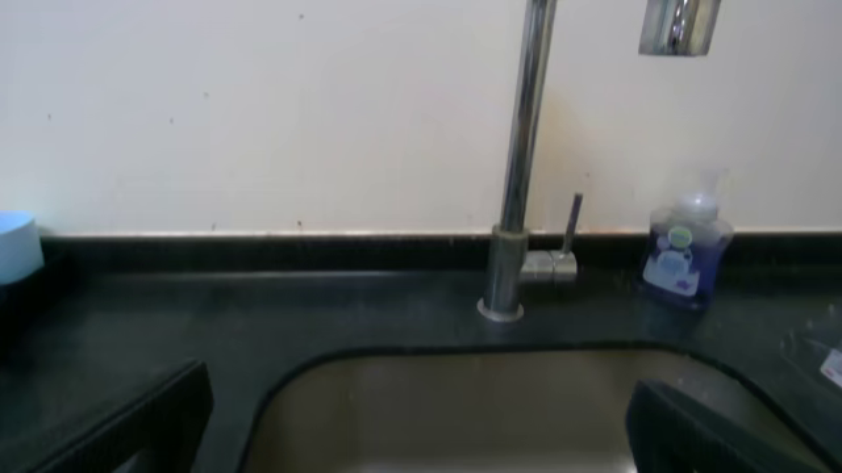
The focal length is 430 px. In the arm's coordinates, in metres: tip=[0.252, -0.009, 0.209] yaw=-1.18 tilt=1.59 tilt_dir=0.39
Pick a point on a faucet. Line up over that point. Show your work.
Faucet: at (524, 157)
Spot straight below the gripper: below the image
Gap right in the image ≈ 0.087 m
Gap up in the image ≈ 0.314 m
Image right, in the arm's axes = (cos(yaw), sin(yaw)) = (cos(-1.18), sin(-1.18)) = (0.381, -0.925)
Image up, in the arm's axes = (-sin(yaw), cos(yaw)) = (0.925, 0.381)
Move = gap right × image right + gap up × image up = 0.087 × (0.381, -0.925) + 0.314 × (0.925, 0.381) = (0.324, 0.039) m
Target = tip + move = (0.252, -0.009) + (0.324, 0.039) = (0.576, 0.030) m
Length of the move = √(0.324² + 0.039²) = 0.326 m
Lined up to begin with (within 0.02 m)? 0.326 ≥ 0.02, so no
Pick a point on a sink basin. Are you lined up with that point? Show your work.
Sink basin: at (500, 407)
Spot straight below the gripper: below the image
Gap right in the image ≈ 0.067 m
Gap up in the image ≈ 0.226 m
Image right, in the arm's axes = (cos(yaw), sin(yaw)) = (cos(-1.18), sin(-1.18)) = (0.381, -0.925)
Image up, in the arm's axes = (-sin(yaw), cos(yaw)) = (0.925, 0.381)
Move = gap right × image right + gap up × image up = 0.067 × (0.381, -0.925) + 0.226 × (0.925, 0.381) = (0.235, 0.024) m
Target = tip + move = (0.252, -0.009) + (0.235, 0.024) = (0.487, 0.015) m
Length of the move = √(0.235² + 0.024²) = 0.236 m
Lined up (within 0.02 m)? 0.236 ≥ 0.02, so no
